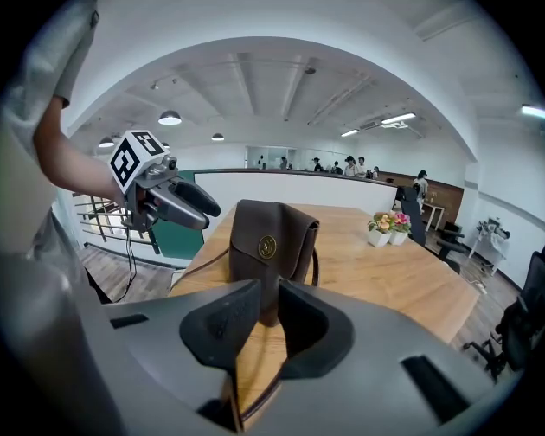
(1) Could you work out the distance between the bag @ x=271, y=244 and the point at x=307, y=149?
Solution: 6.152 m
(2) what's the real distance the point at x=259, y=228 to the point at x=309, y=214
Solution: 0.633 m
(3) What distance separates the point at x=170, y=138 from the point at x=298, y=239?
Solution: 7.395 m
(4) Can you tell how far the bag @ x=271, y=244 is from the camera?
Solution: 0.218 m
